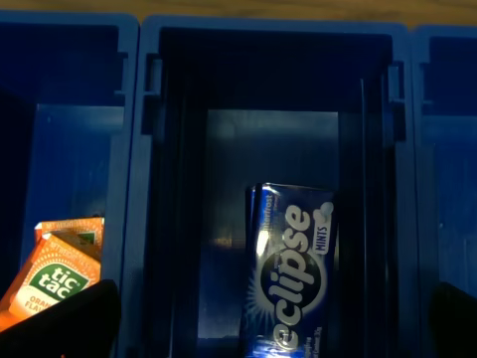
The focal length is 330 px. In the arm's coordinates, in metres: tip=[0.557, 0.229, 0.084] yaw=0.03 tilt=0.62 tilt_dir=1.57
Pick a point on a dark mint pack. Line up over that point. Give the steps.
Dark mint pack: pixel (290, 268)
Where the gripper would land: (277, 263)
Offset right in the picture ≈ 0.006 m
Offset up in the picture ≈ -0.002 m
Picture right, in the arm's axes = (cos(yaw), sin(yaw)) = (cos(0.03), sin(0.03)) = (1.000, 0.030)
Picture up, in the arm's axes = (-sin(yaw), cos(yaw)) = (-0.030, 1.000)
Move = offset right · picture right + offset up · picture up = 0.006 · (1.000, 0.030) + (-0.002) · (-0.030, 1.000) = (0.006, -0.002) m
Target = tip + move = (0.557, 0.229) + (0.006, -0.002) = (0.563, 0.227) m
Length of the move = √(0.006² + (-0.002)²) = 0.006 m
Lined up before the move (within 0.02 m)? 0.006 < 0.02, so yes
